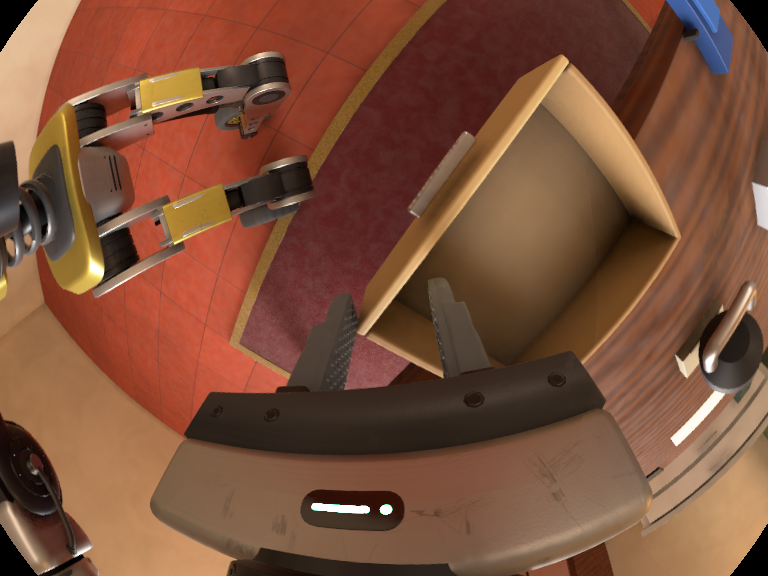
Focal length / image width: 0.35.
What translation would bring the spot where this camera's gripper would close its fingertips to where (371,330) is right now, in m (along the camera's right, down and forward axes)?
(-0.011, 0.015, -0.010)

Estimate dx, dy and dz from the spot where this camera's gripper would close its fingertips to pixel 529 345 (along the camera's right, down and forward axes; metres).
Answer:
(0.118, 0.041, 0.049)

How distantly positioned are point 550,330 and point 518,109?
0.547 feet

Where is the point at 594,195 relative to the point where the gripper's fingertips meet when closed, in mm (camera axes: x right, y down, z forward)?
(146, -74, -7)

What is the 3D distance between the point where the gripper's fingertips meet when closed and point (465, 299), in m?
0.063

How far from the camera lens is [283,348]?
1203mm

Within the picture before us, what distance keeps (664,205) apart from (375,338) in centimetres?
19.8

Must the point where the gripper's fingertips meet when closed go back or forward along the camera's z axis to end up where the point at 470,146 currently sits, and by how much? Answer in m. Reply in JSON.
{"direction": "back", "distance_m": 0.042}

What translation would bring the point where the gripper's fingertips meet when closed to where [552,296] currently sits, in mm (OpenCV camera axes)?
(125, -1, 29)

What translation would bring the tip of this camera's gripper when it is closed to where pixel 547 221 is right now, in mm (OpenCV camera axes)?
(106, -53, 5)

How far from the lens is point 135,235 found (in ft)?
3.270

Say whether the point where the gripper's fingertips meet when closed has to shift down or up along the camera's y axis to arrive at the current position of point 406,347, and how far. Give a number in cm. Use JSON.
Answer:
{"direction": "down", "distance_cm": 2.5}

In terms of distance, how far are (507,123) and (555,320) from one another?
0.160m

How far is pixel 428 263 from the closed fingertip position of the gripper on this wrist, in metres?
0.041

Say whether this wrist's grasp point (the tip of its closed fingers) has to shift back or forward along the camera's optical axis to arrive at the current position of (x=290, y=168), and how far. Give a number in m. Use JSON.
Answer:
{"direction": "forward", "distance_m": 0.304}

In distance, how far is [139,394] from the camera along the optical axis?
1.673m

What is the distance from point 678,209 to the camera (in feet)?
0.466

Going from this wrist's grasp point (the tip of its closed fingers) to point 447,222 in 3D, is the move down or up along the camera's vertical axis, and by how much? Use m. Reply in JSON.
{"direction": "up", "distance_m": 0.036}

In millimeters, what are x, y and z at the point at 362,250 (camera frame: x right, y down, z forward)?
(-78, -136, 976)

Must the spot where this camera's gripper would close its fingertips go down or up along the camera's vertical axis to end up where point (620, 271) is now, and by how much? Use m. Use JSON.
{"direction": "up", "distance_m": 0.020}
